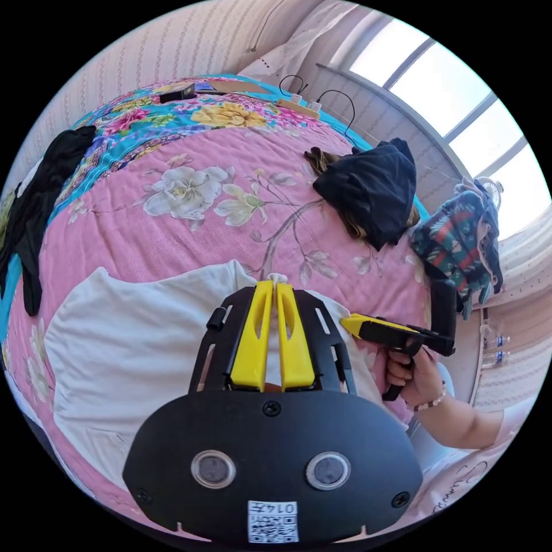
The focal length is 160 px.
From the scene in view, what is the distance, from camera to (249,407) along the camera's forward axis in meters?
0.045

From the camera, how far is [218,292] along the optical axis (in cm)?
16.8

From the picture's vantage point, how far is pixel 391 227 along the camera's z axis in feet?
0.892

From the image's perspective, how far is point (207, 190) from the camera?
0.634ft

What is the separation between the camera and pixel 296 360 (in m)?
0.067

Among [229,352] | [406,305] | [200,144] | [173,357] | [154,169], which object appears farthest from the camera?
[406,305]

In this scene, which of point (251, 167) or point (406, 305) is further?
point (406, 305)

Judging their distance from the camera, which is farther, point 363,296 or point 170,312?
point 363,296

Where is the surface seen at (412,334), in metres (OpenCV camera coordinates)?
(0.157, 0.063, 0.145)

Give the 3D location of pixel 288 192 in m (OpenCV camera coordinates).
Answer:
(0.015, -0.144, 0.240)

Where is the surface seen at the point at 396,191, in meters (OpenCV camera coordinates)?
(0.247, -0.189, 0.256)

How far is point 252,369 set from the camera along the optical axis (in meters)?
0.063

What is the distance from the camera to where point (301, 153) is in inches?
11.83

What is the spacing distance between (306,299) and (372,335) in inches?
5.23

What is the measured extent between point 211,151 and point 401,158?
0.411m

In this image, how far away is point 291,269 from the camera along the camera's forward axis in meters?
0.208

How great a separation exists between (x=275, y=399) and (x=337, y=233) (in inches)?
10.34

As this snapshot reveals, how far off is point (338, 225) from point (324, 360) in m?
0.253

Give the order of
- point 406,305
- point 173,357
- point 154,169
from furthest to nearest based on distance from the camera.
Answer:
point 406,305, point 154,169, point 173,357

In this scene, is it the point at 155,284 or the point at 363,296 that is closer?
the point at 155,284

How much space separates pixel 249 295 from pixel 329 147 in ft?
1.692

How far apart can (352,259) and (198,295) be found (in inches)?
9.31

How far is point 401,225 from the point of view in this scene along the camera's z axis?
11.15 inches
